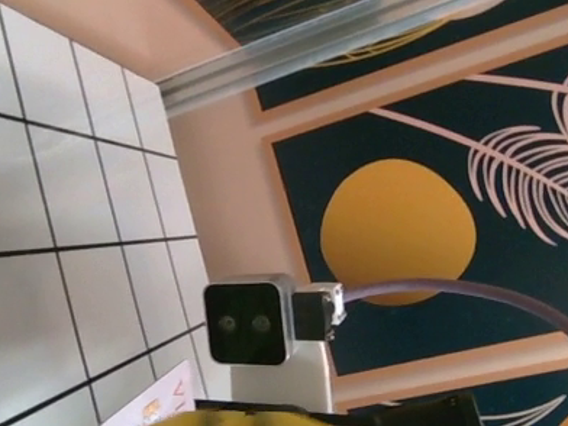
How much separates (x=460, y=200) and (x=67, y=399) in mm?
503

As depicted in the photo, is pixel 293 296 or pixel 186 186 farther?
pixel 186 186

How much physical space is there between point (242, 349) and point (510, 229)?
0.50m

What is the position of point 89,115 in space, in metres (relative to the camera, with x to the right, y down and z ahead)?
(-0.180, -0.091, 0.518)

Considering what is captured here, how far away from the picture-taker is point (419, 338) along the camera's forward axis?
71.0cm

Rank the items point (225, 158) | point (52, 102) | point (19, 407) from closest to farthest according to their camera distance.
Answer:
point (19, 407)
point (52, 102)
point (225, 158)

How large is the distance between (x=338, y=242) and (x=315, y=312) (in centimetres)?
46.0

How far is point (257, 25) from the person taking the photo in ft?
2.19

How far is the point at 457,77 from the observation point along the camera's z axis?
0.70 metres

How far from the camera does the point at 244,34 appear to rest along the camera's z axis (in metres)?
0.68

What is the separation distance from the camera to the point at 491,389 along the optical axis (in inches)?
27.25

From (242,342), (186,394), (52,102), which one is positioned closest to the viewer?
(242,342)

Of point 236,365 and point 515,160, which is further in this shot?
point 515,160

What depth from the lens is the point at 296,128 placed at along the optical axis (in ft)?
2.45

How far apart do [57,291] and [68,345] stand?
0.129ft

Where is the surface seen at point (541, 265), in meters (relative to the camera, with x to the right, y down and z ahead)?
(0.293, 0.061, 0.683)

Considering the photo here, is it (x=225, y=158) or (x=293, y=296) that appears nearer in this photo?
(x=293, y=296)

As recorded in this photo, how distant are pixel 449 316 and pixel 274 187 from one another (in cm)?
26.7

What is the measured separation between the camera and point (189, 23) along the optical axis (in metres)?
0.61

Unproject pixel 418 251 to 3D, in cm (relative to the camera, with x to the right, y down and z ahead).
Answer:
(16.1, 4.7, 71.3)

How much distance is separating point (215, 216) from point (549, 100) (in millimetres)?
420

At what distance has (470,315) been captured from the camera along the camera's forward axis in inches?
27.54

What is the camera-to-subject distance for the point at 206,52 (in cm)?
69.8
